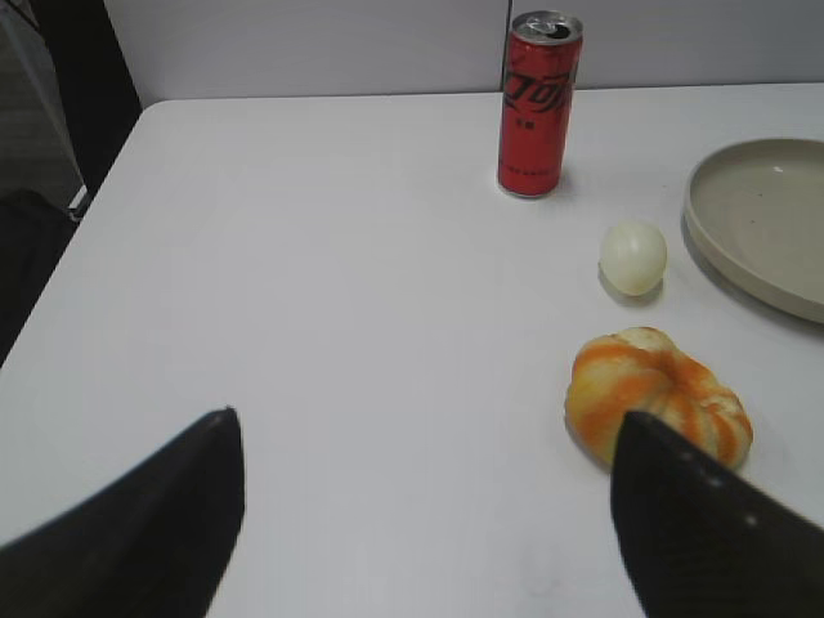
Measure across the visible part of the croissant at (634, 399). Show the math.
True span ≈ 10.4 cm
Endpoints: (565, 399), (739, 399)
Apparent span = 739 - 565 = 174 px
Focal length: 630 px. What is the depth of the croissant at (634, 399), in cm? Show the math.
Distance from the camera = focal length × true span / apparent span = 630 × 10.4 / 174 = 37.7 cm
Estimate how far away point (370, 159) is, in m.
0.617
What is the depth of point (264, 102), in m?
0.697
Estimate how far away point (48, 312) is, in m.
0.486
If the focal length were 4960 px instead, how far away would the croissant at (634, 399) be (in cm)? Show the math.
Distance from the camera = focal length × true span / apparent span = 4960 × 10.4 / 174 = 296.5 cm
